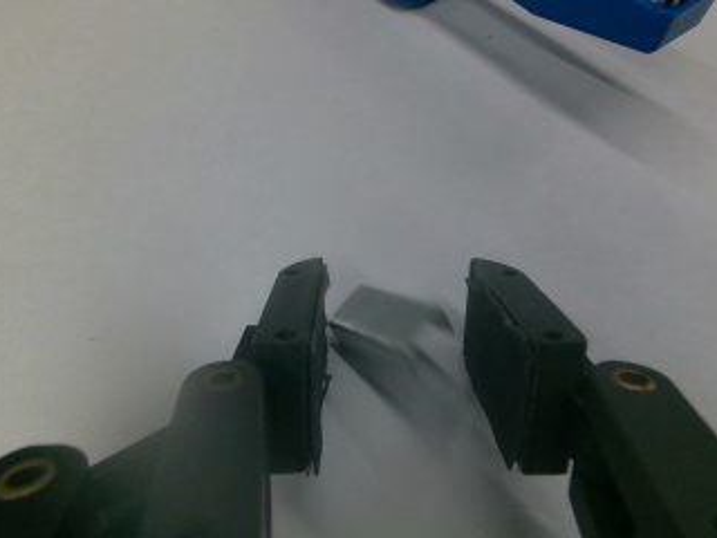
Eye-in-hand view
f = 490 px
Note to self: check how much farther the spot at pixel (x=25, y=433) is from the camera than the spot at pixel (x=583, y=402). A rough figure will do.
4 centimeters.
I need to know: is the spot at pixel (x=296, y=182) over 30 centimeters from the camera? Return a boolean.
False
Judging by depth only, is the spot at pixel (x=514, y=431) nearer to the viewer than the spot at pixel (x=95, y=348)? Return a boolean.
True
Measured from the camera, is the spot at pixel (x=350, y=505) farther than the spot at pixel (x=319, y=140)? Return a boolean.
False
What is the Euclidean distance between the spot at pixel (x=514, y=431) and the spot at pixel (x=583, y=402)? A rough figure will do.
1 centimeter.
